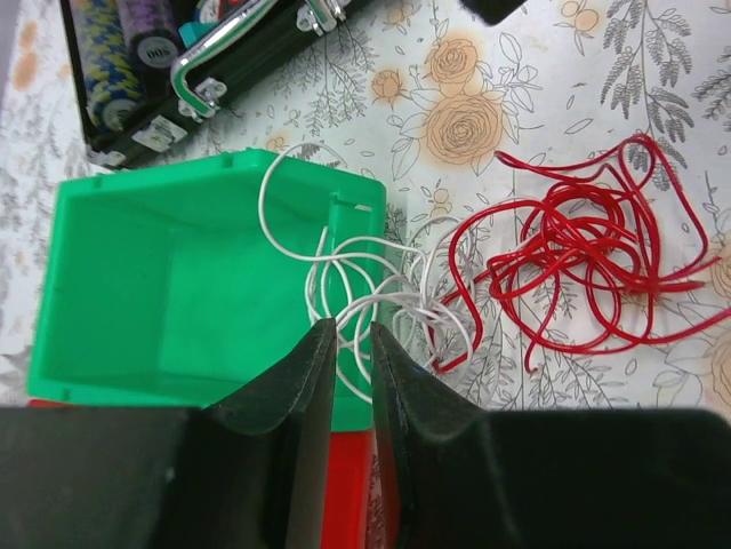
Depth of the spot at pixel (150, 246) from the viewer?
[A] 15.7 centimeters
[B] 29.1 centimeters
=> B
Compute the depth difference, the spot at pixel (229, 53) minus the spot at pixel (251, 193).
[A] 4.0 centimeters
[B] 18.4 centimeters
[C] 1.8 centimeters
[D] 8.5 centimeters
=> A
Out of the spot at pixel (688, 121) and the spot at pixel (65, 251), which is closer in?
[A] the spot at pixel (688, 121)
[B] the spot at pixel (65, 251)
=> A
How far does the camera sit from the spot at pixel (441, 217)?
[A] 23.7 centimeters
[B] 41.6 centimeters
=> A
